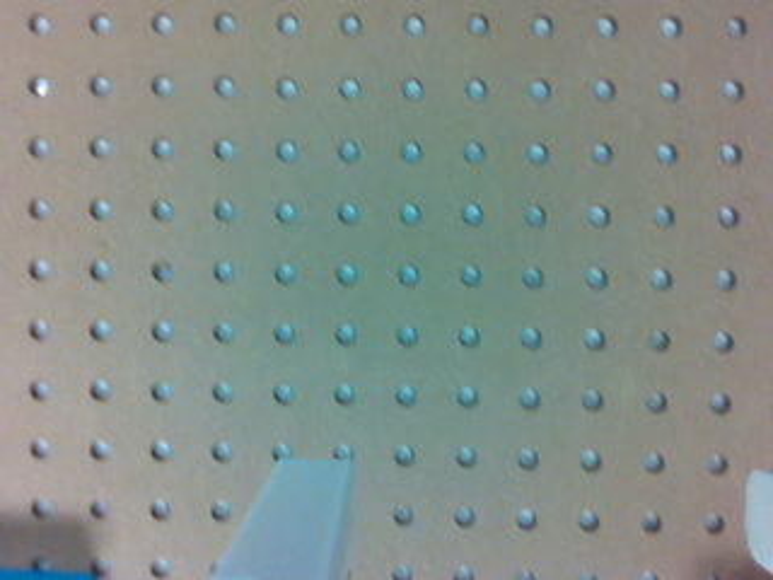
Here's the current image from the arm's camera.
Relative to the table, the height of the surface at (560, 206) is 0.0 centimeters.
